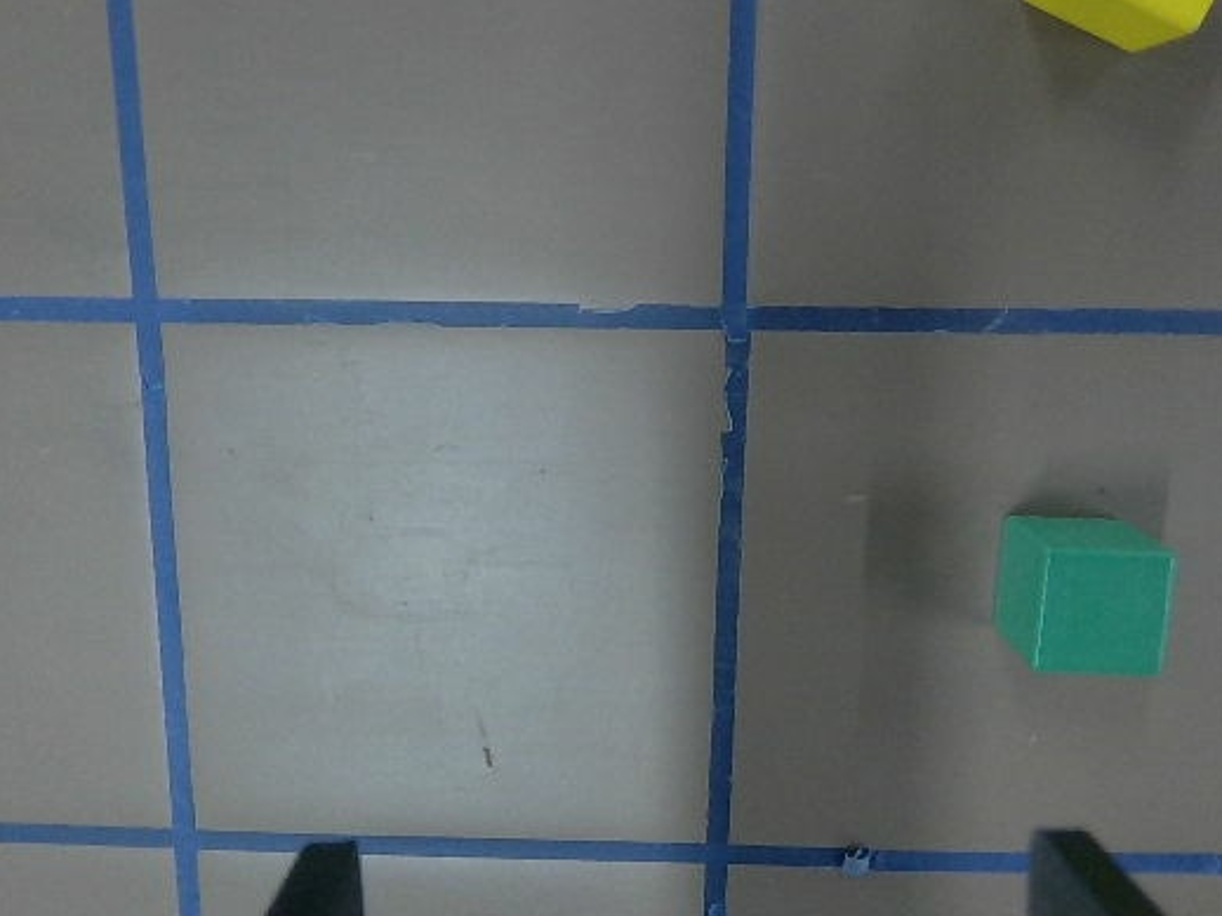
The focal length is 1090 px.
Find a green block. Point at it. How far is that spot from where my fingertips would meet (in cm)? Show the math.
Where the fingertips would meet: at (686, 859), depth ~ 16.0 cm
Green block: at (1084, 582), depth ~ 40.5 cm
Ahead = object depth - fingertip depth = 40.5 - 16.0 = 24.5 cm
Right of the fingertips ~ 16.6 cm
Down from the fingertips ~ -1.5 cm
Distance = sqrt(ahead**2 + right**2 + down**2) = sqrt(24.5**2 + 16.6**2 + (-1.5)**2) = 29.6 cm
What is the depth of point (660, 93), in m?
0.421
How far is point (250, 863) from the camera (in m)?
0.499
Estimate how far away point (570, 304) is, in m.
0.439
